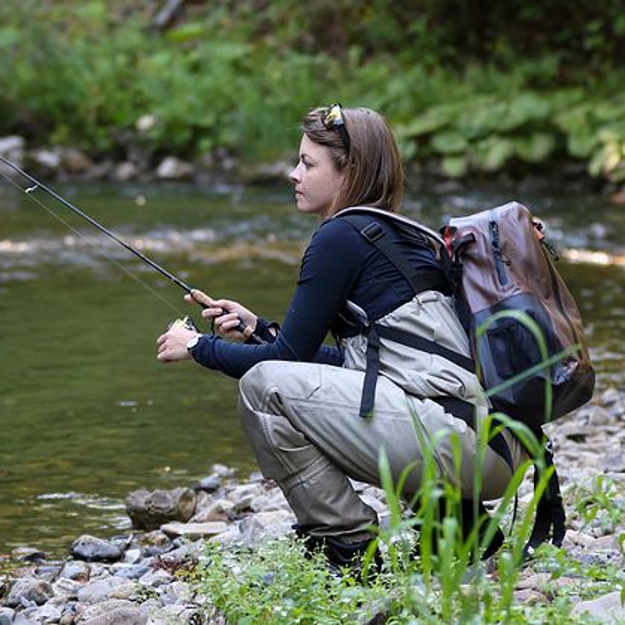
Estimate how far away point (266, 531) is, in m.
8.380
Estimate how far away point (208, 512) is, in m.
9.522
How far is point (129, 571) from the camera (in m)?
8.270
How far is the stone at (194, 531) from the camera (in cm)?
901.1
